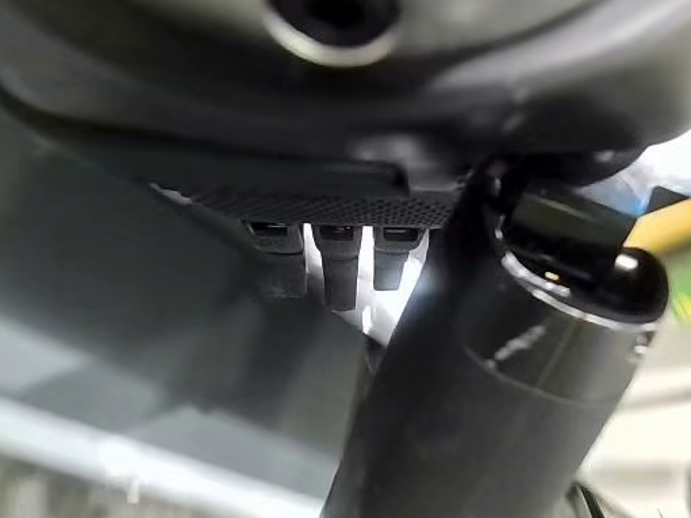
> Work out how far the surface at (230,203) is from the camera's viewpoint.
Around 7.6 centimetres.
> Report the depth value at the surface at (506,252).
Around 5.9 centimetres.
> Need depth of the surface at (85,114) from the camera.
Around 5.8 centimetres.
